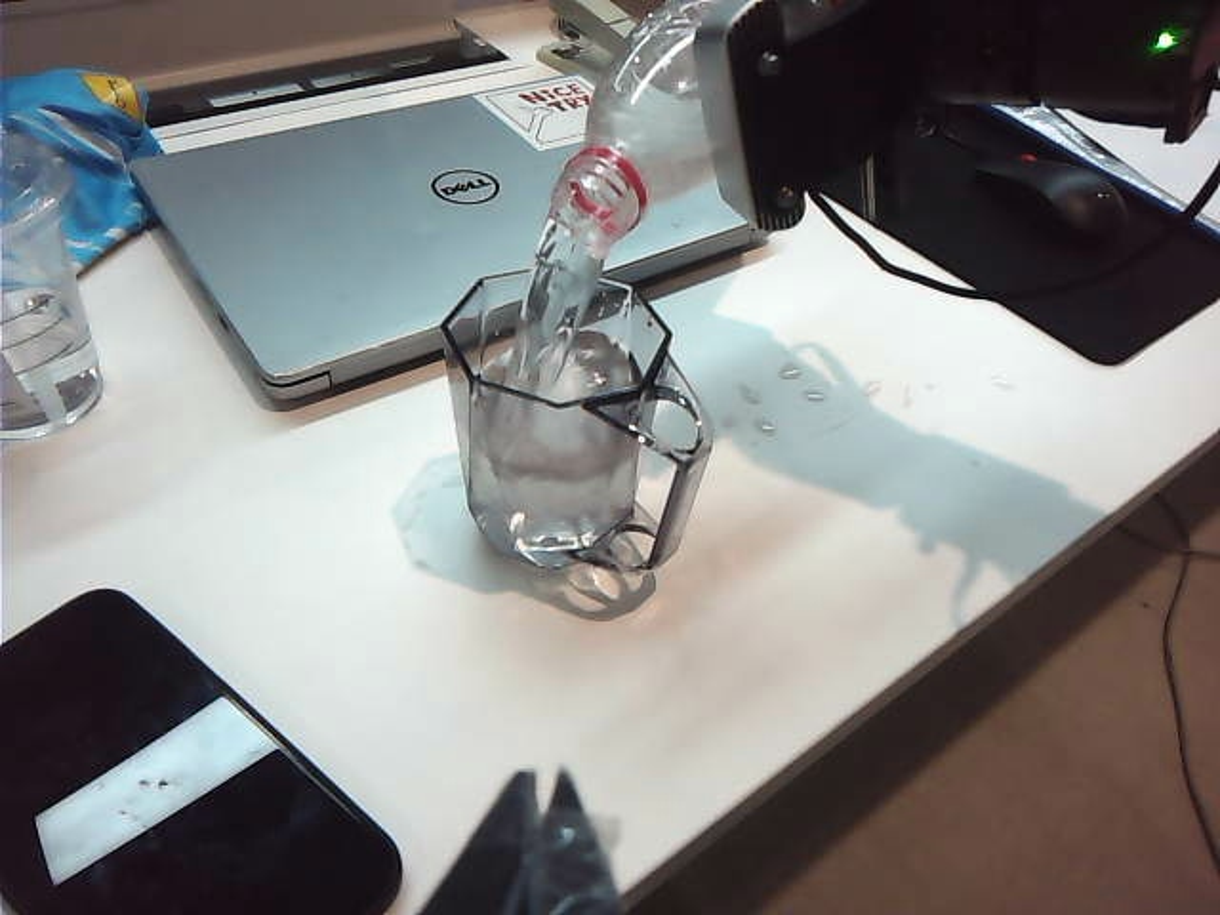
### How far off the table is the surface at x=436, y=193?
Its height is 2.2 cm.

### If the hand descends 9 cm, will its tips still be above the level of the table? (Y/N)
Y

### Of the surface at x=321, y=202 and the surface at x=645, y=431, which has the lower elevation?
It's the surface at x=321, y=202.

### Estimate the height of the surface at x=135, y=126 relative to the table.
Its height is 2.9 cm.

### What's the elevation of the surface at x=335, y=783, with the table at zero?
It's 0.0 cm up.

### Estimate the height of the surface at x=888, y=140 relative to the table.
Its height is 15.4 cm.

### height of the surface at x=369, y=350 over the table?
It's 2.0 cm up.

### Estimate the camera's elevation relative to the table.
The camera is at 29.3 cm.

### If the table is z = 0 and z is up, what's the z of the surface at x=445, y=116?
Its height is 2.2 cm.

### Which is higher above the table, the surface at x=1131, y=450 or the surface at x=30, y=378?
The surface at x=30, y=378 is higher.

